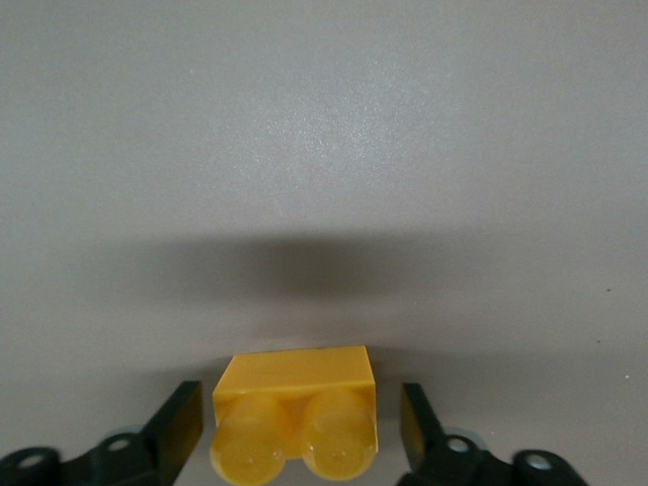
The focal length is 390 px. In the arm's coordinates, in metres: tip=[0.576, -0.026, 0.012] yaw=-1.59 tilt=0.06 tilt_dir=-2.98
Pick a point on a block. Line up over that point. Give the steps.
Block: at (301, 415)
Where the gripper would land: (302, 395)
Gap right in the image: about 0.000 m
Gap up in the image: about 0.000 m
Image right, in the arm's axes = (cos(yaw), sin(yaw)) = (cos(-1.59), sin(-1.59)) = (-0.019, -1.000)
Image up, in the arm's axes = (-sin(yaw), cos(yaw)) = (1.000, -0.019)
Move = gap right * image right + gap up * image up = 0.000 * (-0.019, -1.000) + 0.000 * (1.000, -0.019) = (0.000, 0.000) m
Goal = tip + move = (0.576, -0.026) + (0.000, 0.000) = (0.576, -0.026) m
Distance to move = sqrt(0.000^2 + 0.000^2) = 0.000 m
Lined up to begin with (within 0.02 m)? 0.000 < 0.02, so yes
